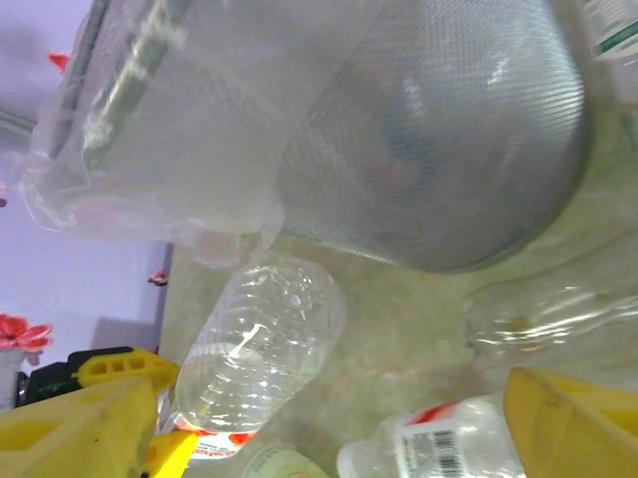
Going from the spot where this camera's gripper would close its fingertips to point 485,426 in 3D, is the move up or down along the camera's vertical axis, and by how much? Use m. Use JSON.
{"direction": "down", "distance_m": 0.070}

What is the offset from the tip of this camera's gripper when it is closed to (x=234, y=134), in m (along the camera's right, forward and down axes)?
(-0.030, 0.031, -0.070)

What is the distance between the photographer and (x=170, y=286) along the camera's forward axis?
2.498ft

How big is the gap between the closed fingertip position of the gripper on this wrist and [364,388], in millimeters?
289

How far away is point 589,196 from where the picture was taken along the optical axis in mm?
264

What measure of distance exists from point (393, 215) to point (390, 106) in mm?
73

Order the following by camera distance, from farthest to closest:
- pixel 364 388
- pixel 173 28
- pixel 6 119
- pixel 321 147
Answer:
1. pixel 6 119
2. pixel 364 388
3. pixel 321 147
4. pixel 173 28

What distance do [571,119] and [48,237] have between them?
834mm

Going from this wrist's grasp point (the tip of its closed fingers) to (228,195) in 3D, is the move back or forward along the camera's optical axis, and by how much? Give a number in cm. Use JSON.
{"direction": "forward", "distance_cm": 6.1}

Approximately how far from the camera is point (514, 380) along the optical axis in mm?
89

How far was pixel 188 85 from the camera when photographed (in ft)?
0.342

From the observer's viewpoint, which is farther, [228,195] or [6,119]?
[6,119]

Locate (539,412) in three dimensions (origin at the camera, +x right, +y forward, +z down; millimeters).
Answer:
(45, 79, 36)

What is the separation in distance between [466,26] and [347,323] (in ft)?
0.976

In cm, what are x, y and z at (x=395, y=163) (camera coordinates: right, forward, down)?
(3.3, 17.6, -3.4)

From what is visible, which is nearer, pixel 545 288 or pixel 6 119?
pixel 545 288

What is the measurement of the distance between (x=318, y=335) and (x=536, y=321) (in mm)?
157

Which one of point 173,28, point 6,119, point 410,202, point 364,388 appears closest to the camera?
point 173,28

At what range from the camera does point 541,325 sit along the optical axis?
10.39 inches

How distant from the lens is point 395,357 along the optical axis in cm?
34.5

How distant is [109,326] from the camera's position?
0.758m

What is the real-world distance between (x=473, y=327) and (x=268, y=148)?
0.667 ft

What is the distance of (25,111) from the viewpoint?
27.96 inches

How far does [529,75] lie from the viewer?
19.6 cm

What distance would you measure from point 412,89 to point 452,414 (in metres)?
0.191

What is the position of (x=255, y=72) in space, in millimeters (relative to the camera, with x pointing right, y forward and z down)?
(-18, 107, -46)
